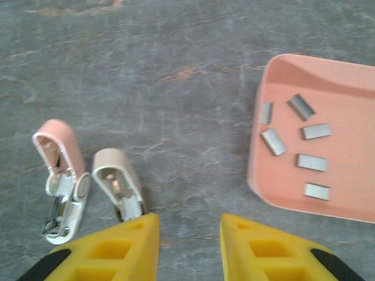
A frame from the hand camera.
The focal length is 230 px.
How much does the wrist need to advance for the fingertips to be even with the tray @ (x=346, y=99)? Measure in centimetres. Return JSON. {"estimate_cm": 16.1}
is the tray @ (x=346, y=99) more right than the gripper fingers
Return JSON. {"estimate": true}
